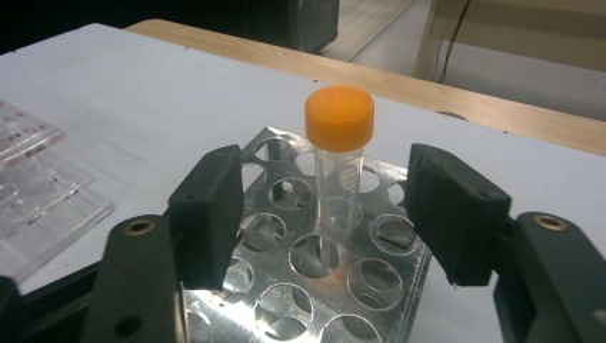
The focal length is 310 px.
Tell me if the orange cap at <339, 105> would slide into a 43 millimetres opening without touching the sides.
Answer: Yes
